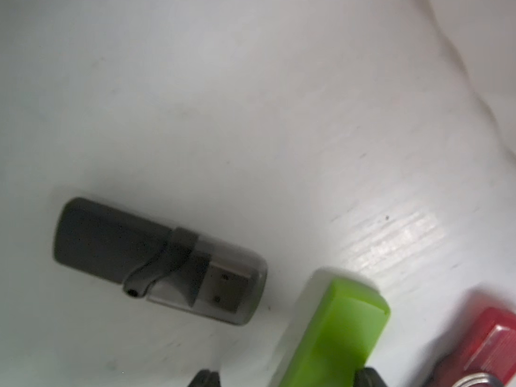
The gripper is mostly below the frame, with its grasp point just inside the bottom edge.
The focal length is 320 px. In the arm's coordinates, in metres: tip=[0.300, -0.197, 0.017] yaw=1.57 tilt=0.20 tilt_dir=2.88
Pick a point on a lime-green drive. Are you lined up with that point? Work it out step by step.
Lime-green drive: pixel (326, 367)
Going straight down, the gripper lands at: (292, 380)
Offset right in the image ≈ 0.010 m
Offset up in the image ≈ 0.005 m
Image right, in the arm's axes = (cos(yaw), sin(yaw)) = (cos(1.57), sin(1.57)) = (0.001, 1.000)
Image up, in the arm's axes = (-sin(yaw), cos(yaw)) = (-1.000, 0.001)
Move = offset right × image right + offset up × image up = 0.010 × (0.001, 1.000) + 0.005 × (-1.000, 0.001) = (-0.005, 0.010) m
New position = tip + move = (0.300, -0.197) + (-0.005, 0.010) = (0.295, -0.187) m
Distance to move = √((-0.005)² + 0.010²) = 0.011 m
Lined up (within 0.02 m)? 0.011 < 0.02, so yes
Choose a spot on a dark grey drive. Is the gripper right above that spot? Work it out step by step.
Dark grey drive: pixel (157, 261)
Going straight down, the gripper lands at: (292, 380)
Offset right in the image ≈ -0.035 m
Offset up in the image ≈ 0.039 m
Image right, in the arm's axes = (cos(yaw), sin(yaw)) = (cos(1.57), sin(1.57)) = (0.001, 1.000)
Image up, in the arm's axes = (-sin(yaw), cos(yaw)) = (-1.000, 0.001)
Move = offset right × image right + offset up × image up = -0.035 × (0.001, 1.000) + 0.039 × (-1.000, 0.001) = (-0.039, -0.035) m
New position = tip + move = (0.300, -0.197) + (-0.039, -0.035) = (0.261, -0.232) m
Distance to move = √((-0.039)² + (-0.035)²) = 0.052 m
Lined up (within 0.02 m)? 0.052 ≥ 0.02, so no
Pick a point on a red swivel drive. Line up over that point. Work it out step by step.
Red swivel drive: pixel (488, 355)
Going straight down, the gripper lands at: (292, 380)
Offset right in the image ≈ 0.059 m
Offset up in the image ≈ 0.007 m
Image right, in the arm's axes = (cos(yaw), sin(yaw)) = (cos(1.57), sin(1.57)) = (0.001, 1.000)
Image up, in the arm's axes = (-sin(yaw), cos(yaw)) = (-1.000, 0.001)
Move = offset right × image right + offset up × image up = 0.059 × (0.001, 1.000) + 0.007 × (-1.000, 0.001) = (-0.007, 0.059) m
New position = tip + move = (0.300, -0.197) + (-0.007, 0.059) = (0.293, -0.138) m
Distance to move = √((-0.007)² + 0.059²) = 0.059 m
Already lined up (within 0.02 m)? 0.059 ≥ 0.02, so no
